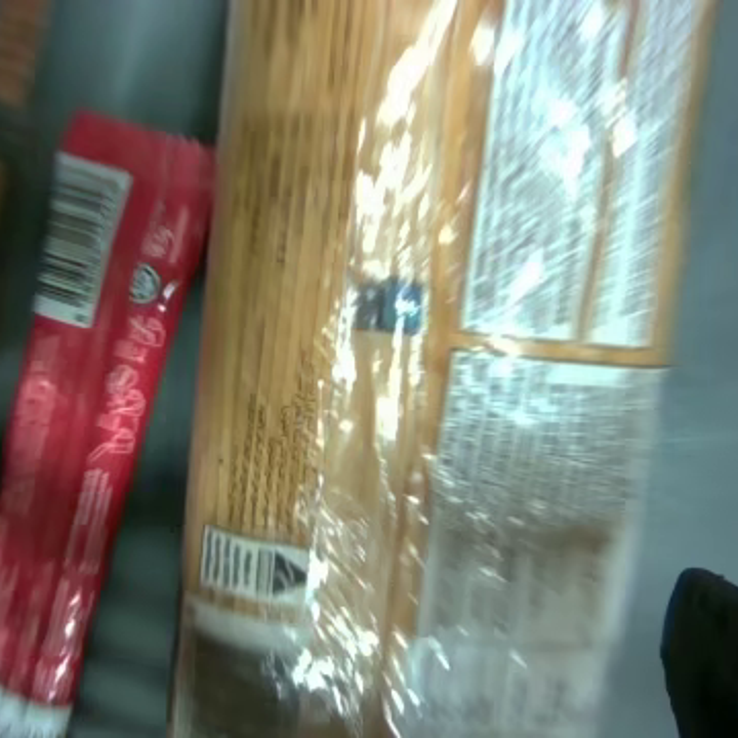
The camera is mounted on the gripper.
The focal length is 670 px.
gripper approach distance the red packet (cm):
7.2
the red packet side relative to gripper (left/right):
left
